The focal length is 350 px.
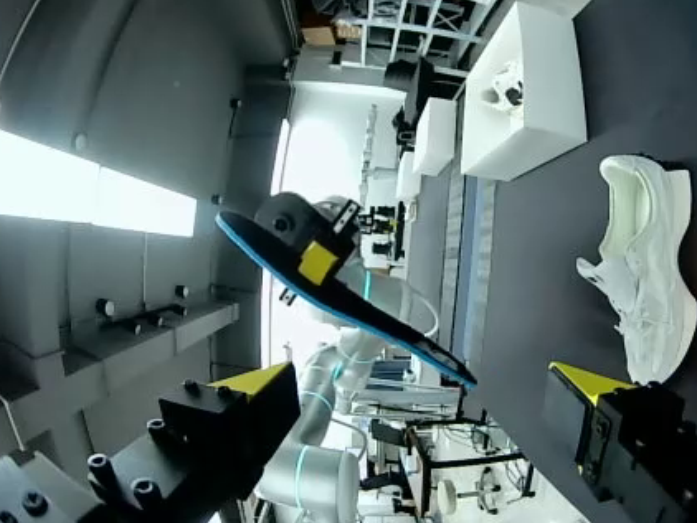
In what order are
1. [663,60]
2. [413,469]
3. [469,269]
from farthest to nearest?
[413,469] > [469,269] > [663,60]

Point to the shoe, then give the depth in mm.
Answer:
(646, 266), 266 mm

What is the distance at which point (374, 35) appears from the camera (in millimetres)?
4094

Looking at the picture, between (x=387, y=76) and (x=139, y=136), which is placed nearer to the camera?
(x=139, y=136)

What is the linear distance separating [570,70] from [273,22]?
14.814 feet

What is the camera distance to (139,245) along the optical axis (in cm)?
305.7

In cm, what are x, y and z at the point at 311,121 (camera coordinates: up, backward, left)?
(208.6, -493.5, 62.7)

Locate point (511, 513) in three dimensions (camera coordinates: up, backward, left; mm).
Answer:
(-1923, -1867, -1067)

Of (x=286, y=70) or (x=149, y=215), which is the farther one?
(x=286, y=70)

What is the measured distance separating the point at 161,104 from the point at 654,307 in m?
3.949

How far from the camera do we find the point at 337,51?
466.1 centimetres

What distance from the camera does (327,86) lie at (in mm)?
4804

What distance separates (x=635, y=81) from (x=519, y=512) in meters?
2.625

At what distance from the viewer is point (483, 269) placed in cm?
105.0

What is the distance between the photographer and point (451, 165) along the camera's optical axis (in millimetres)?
1568

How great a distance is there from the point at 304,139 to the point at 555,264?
190.52 inches

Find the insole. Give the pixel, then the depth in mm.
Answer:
[350,301], 290 mm

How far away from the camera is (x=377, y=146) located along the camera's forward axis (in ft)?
14.950

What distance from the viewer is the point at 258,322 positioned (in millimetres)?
5048
